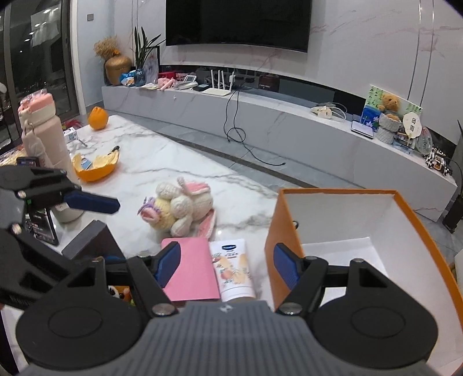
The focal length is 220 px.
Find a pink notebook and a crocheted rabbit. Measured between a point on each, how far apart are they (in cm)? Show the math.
Pink notebook: at (193, 281), depth ≈ 26.1 cm
Crocheted rabbit: at (177, 206), depth ≈ 30.6 cm
Difference across the image ≈ 9.9 cm
Depth difference = 30.6 - 26.1 = 4.5 cm
Distance = √(difference across the image² + depth difference²) = √(9.9² + 4.5²) = 10.9 cm
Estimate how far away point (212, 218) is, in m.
0.360
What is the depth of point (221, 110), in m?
1.451
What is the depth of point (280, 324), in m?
0.047
